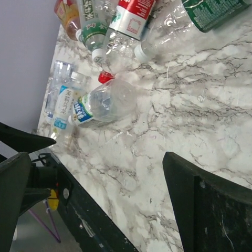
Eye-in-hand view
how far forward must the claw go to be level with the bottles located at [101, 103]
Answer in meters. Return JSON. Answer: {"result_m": 0.217}
